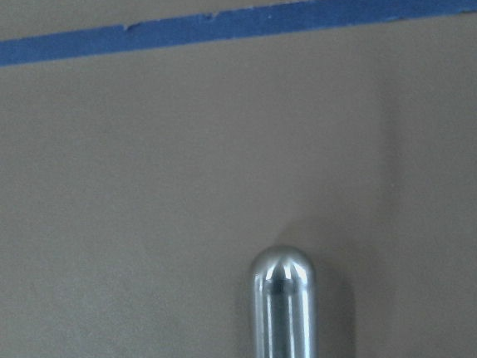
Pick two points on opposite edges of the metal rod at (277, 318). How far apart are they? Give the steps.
True size ~ 2.4 cm
Edge pixels: (253, 319), (314, 318)
Apparent size = sqrt((314 - 253)**2 + (319 - 318)**2) = 61 px
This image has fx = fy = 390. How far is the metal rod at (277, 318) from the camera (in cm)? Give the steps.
Depth = focal length * true size / apparent size = 390 * 2.4 / 61 = 15.3 cm
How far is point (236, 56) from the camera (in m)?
0.145
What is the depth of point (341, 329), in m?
0.159
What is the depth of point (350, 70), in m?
0.139
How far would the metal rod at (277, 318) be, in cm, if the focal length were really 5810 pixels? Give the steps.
Depth = focal length * true size / apparent size = 5810 * 2.4 / 61 = 228.6 cm
